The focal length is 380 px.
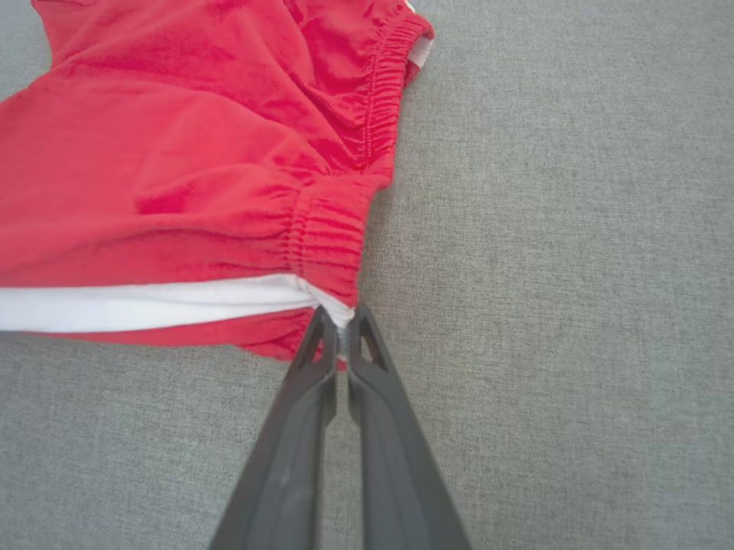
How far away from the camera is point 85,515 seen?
13.6 centimetres

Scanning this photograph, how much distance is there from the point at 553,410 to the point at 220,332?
12.8 centimetres

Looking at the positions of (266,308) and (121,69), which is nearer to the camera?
(266,308)

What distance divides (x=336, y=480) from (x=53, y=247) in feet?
0.459

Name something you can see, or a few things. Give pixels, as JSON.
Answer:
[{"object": "waistband", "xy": [332, 229]}]

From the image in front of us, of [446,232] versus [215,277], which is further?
[446,232]

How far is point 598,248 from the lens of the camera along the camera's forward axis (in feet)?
0.516

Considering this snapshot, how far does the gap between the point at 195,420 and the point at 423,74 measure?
202 millimetres

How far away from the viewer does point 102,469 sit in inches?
5.51

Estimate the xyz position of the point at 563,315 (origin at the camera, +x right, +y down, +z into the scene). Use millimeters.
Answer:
(77, 16, 149)

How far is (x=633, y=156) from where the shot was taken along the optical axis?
0.571 ft

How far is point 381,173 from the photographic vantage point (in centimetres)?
16.3

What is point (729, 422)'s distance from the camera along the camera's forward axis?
13.2 cm

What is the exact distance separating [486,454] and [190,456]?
0.363ft

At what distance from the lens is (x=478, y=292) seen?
0.505 ft

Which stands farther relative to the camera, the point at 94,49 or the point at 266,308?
the point at 94,49

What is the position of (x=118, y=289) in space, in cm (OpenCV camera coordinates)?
(-9.7, 0.6, 14.1)

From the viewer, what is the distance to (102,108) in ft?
0.629
